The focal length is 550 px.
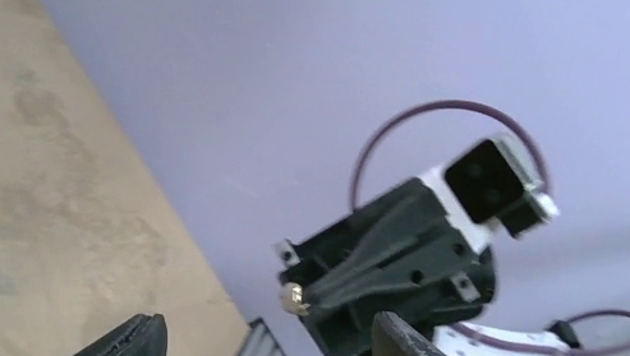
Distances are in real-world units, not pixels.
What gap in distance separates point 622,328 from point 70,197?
794 mm

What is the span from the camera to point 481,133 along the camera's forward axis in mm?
750

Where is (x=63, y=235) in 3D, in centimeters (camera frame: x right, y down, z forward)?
(-26.8, 6.1, 56.9)

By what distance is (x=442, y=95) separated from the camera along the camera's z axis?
2.443 ft

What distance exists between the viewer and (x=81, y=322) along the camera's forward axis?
0.526m

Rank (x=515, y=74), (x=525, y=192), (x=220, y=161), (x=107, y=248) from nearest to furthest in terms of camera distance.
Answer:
(x=525, y=192)
(x=107, y=248)
(x=515, y=74)
(x=220, y=161)

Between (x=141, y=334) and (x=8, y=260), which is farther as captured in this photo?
(x=8, y=260)

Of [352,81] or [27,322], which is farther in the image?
[352,81]

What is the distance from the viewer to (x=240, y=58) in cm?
77.1

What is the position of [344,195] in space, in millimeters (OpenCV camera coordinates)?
(41, 27, 792)

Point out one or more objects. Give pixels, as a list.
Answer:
- gold stud (293, 296)

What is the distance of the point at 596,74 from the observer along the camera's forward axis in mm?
729

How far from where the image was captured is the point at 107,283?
0.592 meters

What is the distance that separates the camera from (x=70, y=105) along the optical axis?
2.333 feet

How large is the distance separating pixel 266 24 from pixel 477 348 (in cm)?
50.3

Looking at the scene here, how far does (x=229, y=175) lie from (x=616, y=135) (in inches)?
20.86

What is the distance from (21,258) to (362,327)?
14.52 inches

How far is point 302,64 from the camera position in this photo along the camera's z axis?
0.761m
